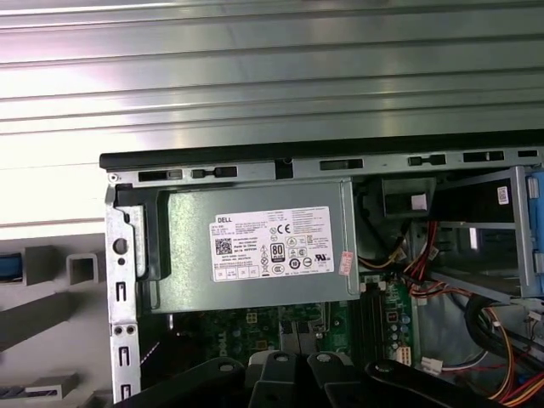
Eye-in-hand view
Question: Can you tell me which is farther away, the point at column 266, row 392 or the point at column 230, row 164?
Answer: the point at column 230, row 164

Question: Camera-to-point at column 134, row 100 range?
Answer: around 14.8 in

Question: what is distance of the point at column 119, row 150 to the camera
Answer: around 14.7 in

